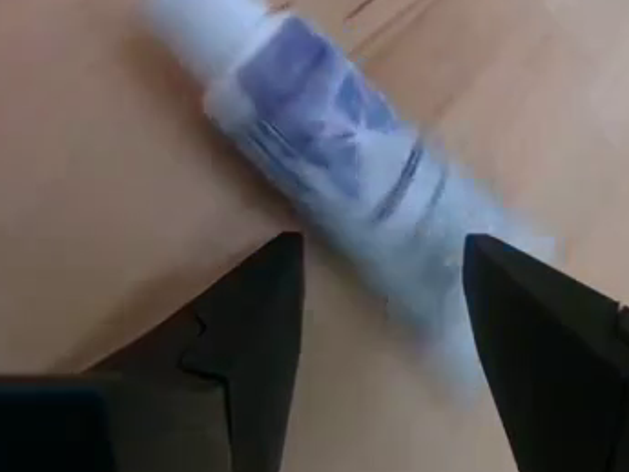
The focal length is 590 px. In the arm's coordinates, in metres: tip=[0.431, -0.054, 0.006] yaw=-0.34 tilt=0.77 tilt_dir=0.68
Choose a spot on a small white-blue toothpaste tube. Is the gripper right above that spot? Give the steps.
Small white-blue toothpaste tube: at (394, 205)
Going straight down, the gripper lands at: (388, 265)
Gap right in the image ~ -0.003 m
Gap up in the image ~ 0.011 m
Image right, in the arm's axes = (cos(yaw), sin(yaw)) = (cos(-0.34), sin(-0.34)) = (0.943, -0.333)
Image up, in the arm's axes = (-sin(yaw), cos(yaw)) = (0.333, 0.943)
Move = gap right * image right + gap up * image up = -0.003 * (0.943, -0.333) + 0.011 * (0.333, 0.943) = (0.001, 0.011) m
Target = tip + move = (0.431, -0.054) + (0.001, 0.011) = (0.432, -0.043) m
Length of the move = sqrt(0.001**2 + 0.011**2) = 0.011 m
Lined up (within 0.02 m)? 0.011 < 0.02, so yes
